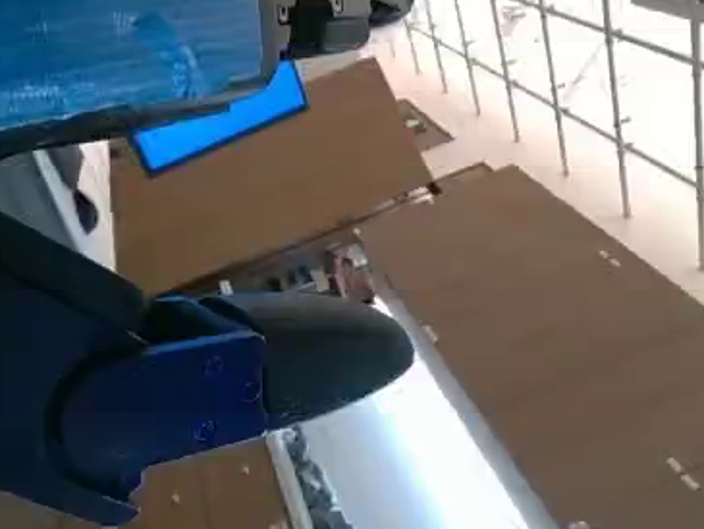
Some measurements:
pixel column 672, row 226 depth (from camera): 11.6 ft
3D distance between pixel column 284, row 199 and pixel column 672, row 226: 5.9 ft
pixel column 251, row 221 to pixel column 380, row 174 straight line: 2.3 ft
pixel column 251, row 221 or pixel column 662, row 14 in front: pixel column 662, row 14
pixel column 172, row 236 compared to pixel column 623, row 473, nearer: pixel column 623, row 473
